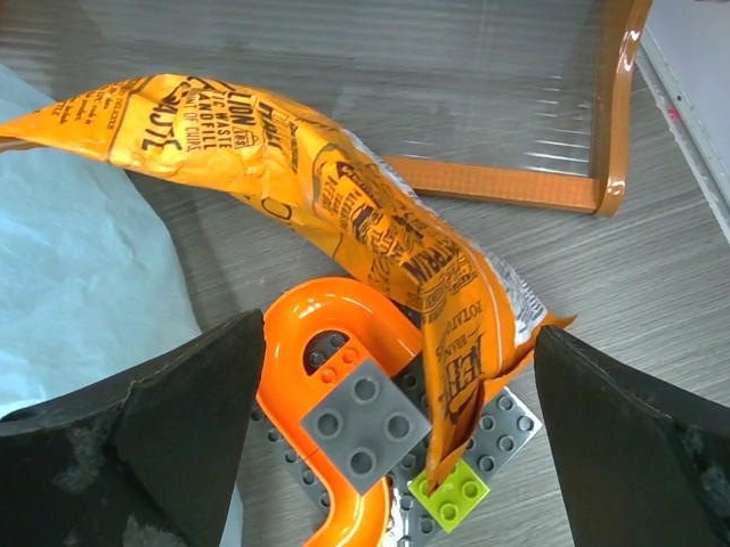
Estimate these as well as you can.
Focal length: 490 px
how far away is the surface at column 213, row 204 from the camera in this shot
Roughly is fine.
352 millimeters
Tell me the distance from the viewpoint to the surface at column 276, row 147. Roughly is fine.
207 millimeters
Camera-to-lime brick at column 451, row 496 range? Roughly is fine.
258 millimeters
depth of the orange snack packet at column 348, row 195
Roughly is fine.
177 millimeters
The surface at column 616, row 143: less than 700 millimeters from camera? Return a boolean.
true
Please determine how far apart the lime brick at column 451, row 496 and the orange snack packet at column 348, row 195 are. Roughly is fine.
175 millimeters
